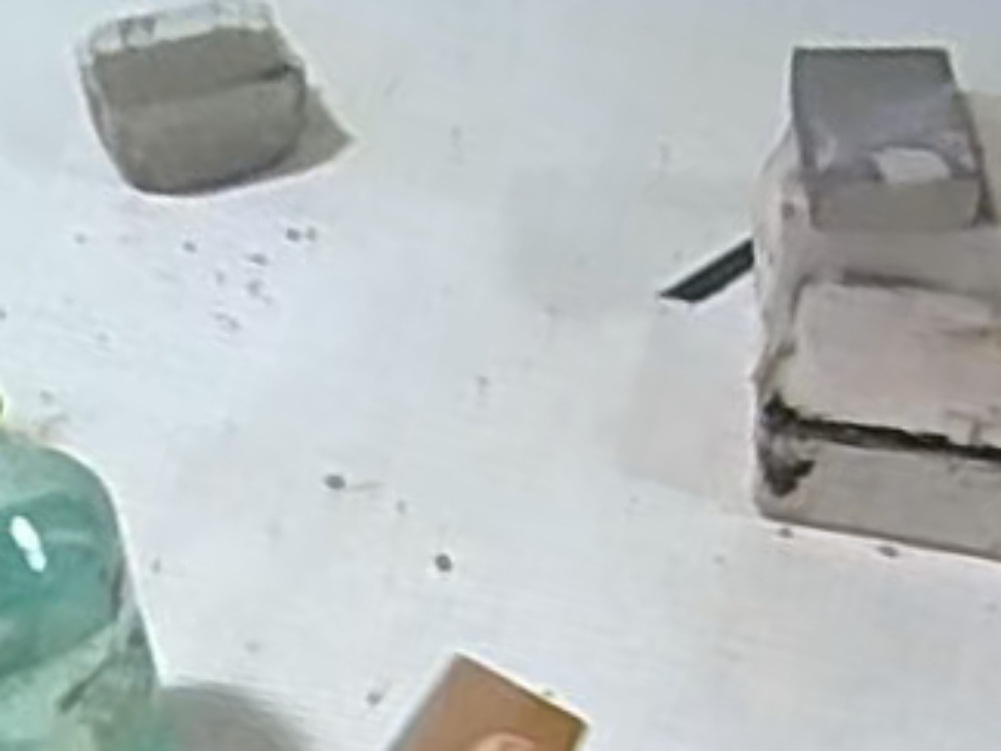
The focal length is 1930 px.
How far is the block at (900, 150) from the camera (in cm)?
83.0
